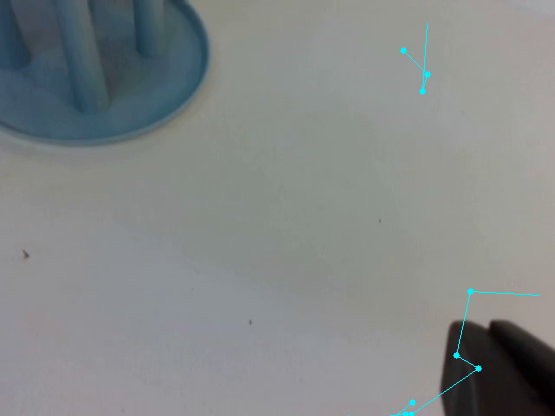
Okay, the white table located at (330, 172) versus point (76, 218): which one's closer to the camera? Point (76, 218)
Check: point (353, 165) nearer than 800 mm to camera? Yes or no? Yes
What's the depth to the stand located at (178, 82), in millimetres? Approx. 402 mm
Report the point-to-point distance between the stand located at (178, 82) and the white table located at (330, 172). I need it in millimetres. Approx. 135 mm
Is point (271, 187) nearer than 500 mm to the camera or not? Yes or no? Yes
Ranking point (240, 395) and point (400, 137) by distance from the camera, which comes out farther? Point (400, 137)
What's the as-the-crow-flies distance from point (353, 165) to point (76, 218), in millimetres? Approx. 196 mm
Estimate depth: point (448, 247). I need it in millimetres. Approx. 365 mm
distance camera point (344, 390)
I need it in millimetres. Approx. 303 mm
